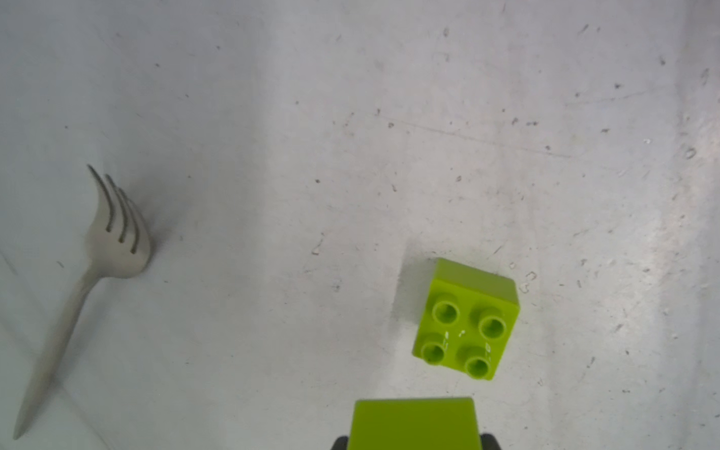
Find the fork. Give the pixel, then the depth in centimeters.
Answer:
(116, 245), 15.8 centimeters

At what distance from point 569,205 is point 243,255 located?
0.121 meters

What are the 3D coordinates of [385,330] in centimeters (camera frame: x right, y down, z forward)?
(1.1, 4.1, 13.6)

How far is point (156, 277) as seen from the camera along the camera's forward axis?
159 millimetres

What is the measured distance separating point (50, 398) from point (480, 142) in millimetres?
251

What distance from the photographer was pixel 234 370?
0.541ft

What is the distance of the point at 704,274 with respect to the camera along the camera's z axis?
9.6cm

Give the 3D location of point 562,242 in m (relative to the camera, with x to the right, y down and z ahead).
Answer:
(0.069, 0.005, 0.106)

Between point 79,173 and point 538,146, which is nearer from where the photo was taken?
point 538,146

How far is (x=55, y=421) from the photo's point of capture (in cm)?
21.2

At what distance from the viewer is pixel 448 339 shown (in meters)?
0.107

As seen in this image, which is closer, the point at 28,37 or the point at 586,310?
the point at 586,310

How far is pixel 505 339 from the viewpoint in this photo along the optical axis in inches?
4.00

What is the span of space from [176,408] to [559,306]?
0.189m

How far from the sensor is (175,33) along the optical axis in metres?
0.125

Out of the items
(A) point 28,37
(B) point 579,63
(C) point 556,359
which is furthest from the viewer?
(A) point 28,37

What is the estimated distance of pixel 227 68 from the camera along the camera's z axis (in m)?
0.123

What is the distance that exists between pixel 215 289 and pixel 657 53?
17.0 cm
